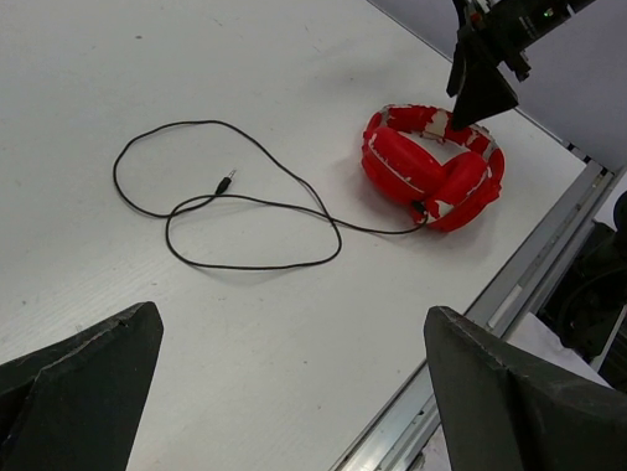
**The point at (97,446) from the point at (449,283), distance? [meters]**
0.425 meters

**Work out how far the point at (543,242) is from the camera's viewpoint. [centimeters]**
57.6 centimeters

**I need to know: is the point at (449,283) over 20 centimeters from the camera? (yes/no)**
yes

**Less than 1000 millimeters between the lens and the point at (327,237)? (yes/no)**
yes

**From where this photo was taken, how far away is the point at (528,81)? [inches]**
29.8 inches

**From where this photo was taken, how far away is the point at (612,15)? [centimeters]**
65.7 centimeters

